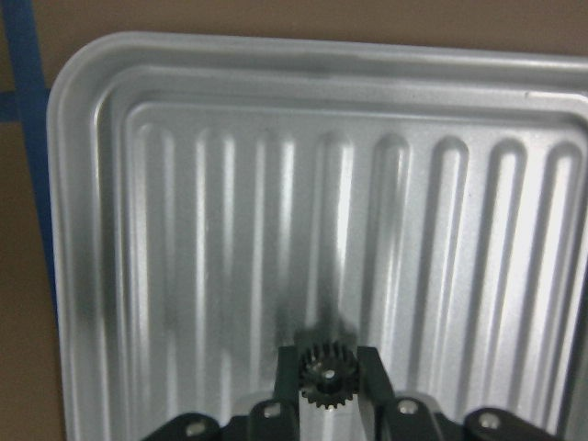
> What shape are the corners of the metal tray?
The tray's corners are rounded.
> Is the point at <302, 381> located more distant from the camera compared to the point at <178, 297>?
No
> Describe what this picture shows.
A black gripper holds a small dark gear above a ridged silver tray, which rests on a brown surface with some blue tape at the left.
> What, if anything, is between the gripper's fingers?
The gripper is holding a small dark toothed gear.
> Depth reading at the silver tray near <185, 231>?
15.0 centimeters
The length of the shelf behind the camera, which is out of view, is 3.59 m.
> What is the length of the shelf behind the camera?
The shelf behind the camera is 3.59 m long.
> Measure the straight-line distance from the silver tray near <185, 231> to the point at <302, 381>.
6.4 centimeters
